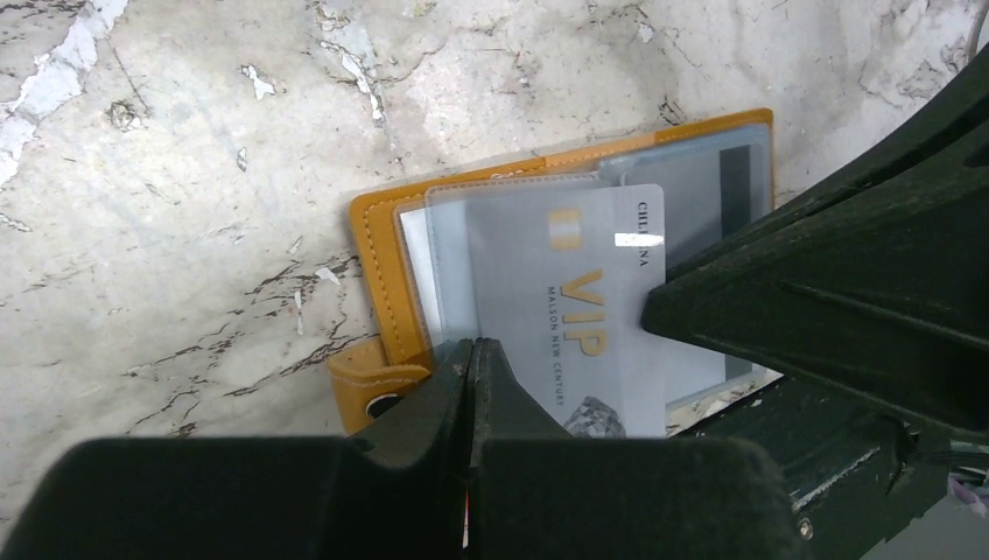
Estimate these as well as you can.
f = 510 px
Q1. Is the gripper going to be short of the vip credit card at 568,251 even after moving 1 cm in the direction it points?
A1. yep

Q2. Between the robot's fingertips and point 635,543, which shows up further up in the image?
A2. The robot's fingertips are further up in the image.

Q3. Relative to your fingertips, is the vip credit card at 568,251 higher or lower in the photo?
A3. The vip credit card at 568,251 is higher in the photo.

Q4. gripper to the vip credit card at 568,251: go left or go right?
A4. Confirmed: right.

